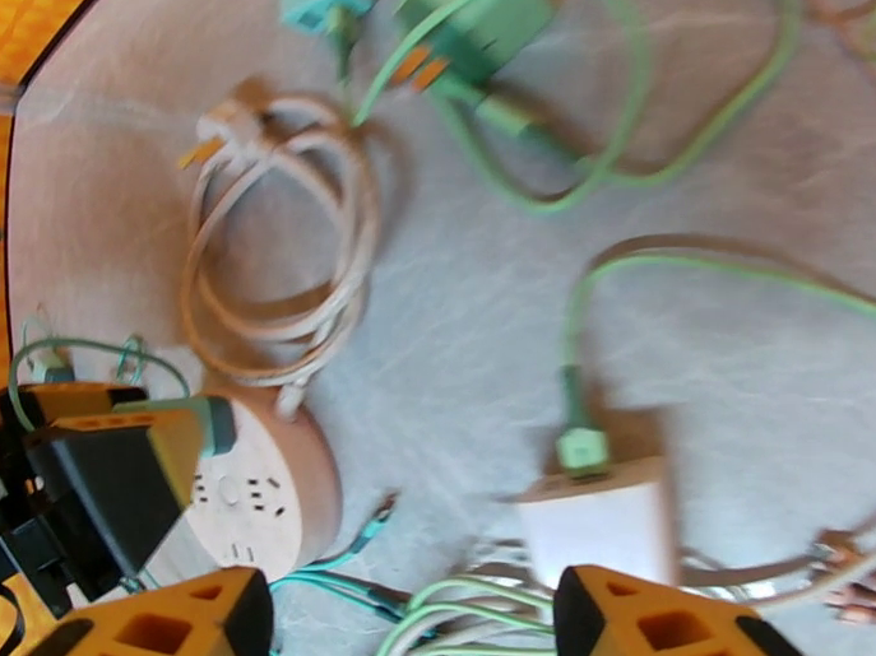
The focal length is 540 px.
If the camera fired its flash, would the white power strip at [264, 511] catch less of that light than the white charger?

Yes.

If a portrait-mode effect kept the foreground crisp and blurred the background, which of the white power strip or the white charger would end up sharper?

The white charger.

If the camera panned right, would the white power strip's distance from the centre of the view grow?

Yes.

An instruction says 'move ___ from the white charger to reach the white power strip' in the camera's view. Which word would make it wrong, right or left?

Right.

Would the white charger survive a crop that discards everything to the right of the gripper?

No.

